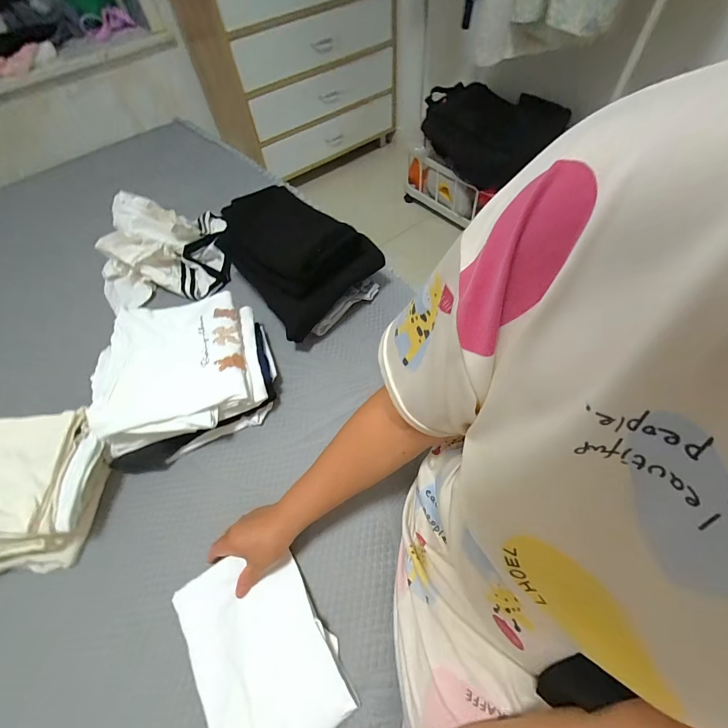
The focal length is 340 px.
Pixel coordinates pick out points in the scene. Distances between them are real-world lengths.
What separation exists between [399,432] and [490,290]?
0.222m

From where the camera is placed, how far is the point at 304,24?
1164 mm

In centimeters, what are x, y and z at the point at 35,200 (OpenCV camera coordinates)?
(-101.0, -50.1, 105.8)

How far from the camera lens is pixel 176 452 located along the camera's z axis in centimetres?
56.5

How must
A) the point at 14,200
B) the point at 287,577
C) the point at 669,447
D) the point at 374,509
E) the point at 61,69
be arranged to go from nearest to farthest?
the point at 669,447
the point at 287,577
the point at 374,509
the point at 14,200
the point at 61,69

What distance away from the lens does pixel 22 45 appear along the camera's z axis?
3.905 ft

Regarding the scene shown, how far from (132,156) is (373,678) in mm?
1416

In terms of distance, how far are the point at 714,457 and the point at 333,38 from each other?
190.9 centimetres

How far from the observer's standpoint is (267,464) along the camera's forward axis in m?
0.561

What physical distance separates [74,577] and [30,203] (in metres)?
1.157

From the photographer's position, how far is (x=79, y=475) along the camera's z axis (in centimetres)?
48.7

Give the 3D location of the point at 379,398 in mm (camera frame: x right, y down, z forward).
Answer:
(18, 39, 391)

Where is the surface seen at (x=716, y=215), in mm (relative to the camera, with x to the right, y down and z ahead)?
(128, -54, 125)

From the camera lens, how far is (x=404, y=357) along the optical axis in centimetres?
32.9

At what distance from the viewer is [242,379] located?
53.6cm

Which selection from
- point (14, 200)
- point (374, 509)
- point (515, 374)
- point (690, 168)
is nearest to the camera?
point (690, 168)

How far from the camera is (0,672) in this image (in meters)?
0.443

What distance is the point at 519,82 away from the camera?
100.7 centimetres

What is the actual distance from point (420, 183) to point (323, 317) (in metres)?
1.229

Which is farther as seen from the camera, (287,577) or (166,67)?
(166,67)

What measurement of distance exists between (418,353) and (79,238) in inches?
56.04

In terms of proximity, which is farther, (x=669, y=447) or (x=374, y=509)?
(x=374, y=509)
